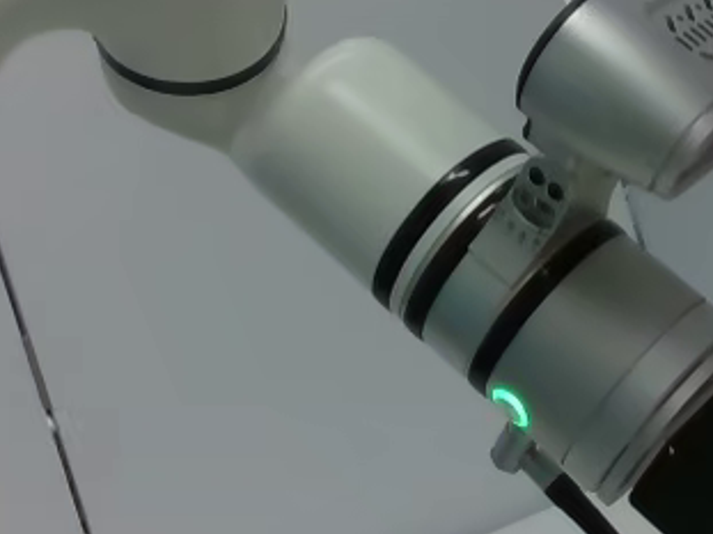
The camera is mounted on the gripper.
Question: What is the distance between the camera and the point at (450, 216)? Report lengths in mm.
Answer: Somewhere near 385mm.

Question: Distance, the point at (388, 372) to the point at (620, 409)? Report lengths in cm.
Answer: About 53cm, straight-line.

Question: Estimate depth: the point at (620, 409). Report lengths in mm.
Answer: Depth: 363mm.

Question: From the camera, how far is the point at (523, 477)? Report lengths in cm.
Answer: 91cm from the camera.

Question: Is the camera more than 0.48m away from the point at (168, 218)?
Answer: Yep.

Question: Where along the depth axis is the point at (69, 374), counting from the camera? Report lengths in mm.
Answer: I'd estimate 829mm.

